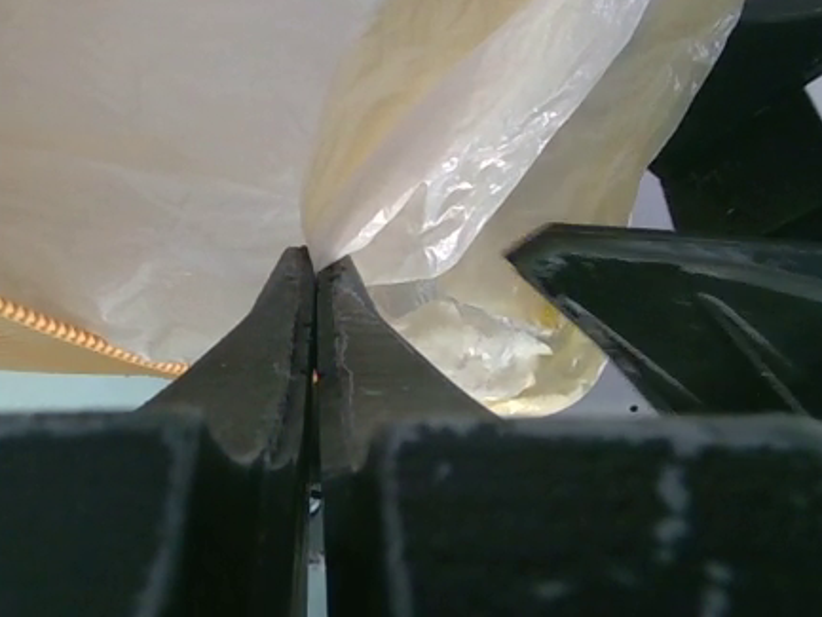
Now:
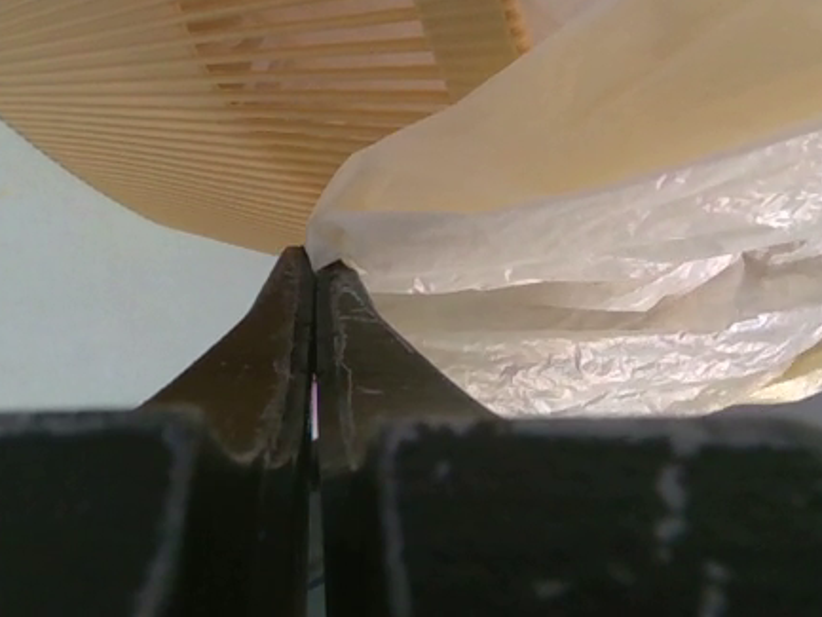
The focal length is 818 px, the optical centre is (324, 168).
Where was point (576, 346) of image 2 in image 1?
hidden
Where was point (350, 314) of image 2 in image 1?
on the gripper
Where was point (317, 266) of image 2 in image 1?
on the gripper
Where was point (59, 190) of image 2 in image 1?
out of view
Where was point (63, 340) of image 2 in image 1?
out of view
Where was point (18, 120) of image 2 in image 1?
out of view
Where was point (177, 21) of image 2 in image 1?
out of view
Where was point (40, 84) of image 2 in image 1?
out of view
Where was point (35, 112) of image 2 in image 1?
out of view
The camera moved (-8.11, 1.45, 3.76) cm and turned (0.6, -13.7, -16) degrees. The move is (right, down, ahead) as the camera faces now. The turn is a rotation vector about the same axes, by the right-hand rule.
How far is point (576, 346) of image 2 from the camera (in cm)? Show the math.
Match in image 1: hidden, so can't triangulate
Estimated depth: about 16.9 cm
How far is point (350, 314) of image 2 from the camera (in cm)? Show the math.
Match in image 1: it moves with the camera, so can't triangulate
Estimated depth: about 10.9 cm
